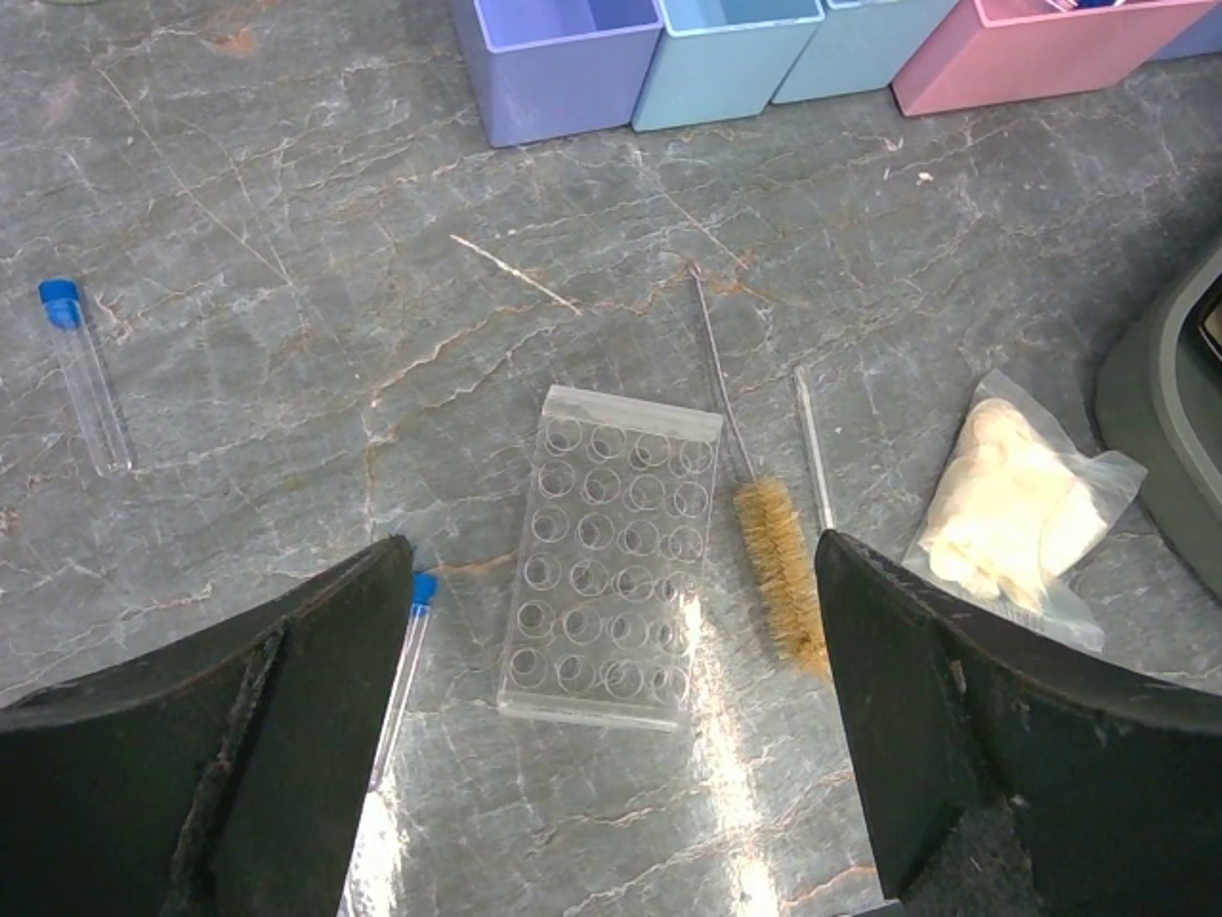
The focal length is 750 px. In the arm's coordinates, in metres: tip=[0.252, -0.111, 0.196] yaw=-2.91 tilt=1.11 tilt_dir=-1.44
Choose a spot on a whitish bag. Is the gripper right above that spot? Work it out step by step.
Whitish bag: at (1020, 507)
Spot straight below the gripper: (536, 594)
Gap right in the image ≈ 0.227 m
Gap up in the image ≈ 0.041 m
Image right, in the arm's axes = (cos(yaw), sin(yaw)) = (cos(-2.91), sin(-2.91)) = (-0.973, -0.230)
Image up, in the arm's axes = (-sin(yaw), cos(yaw)) = (0.230, -0.973)
Move = gap right × image right + gap up × image up = 0.227 × (-0.973, -0.230) + 0.041 × (0.230, -0.973) = (-0.211, -0.092) m
Goal = tip + move = (0.252, -0.111) + (-0.211, -0.092) = (0.041, -0.203) m
Length of the move = √((-0.211)² + (-0.092)²) = 0.230 m
Lined up (within 0.02 m)? 0.230 ≥ 0.02, so no
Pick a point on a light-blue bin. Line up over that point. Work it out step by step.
Light-blue bin: at (867, 39)
Spot straight below the gripper: (536, 594)
Gap right in the image ≈ 0.147 m
Gap up in the image ≈ 0.257 m
Image right, in the arm's axes = (cos(yaw), sin(yaw)) = (cos(-2.91), sin(-2.91)) = (-0.973, -0.230)
Image up, in the arm's axes = (-sin(yaw), cos(yaw)) = (0.230, -0.973)
Move = gap right × image right + gap up × image up = 0.147 × (-0.973, -0.230) + 0.257 × (0.230, -0.973) = (-0.084, -0.284) m
Goal = tip + move = (0.252, -0.111) + (-0.084, -0.284) = (0.168, -0.395) m
Length of the move = √((-0.084)² + (-0.284)²) = 0.296 m
Lined up before the move (within 0.02 m)? 0.296 ≥ 0.02, so no
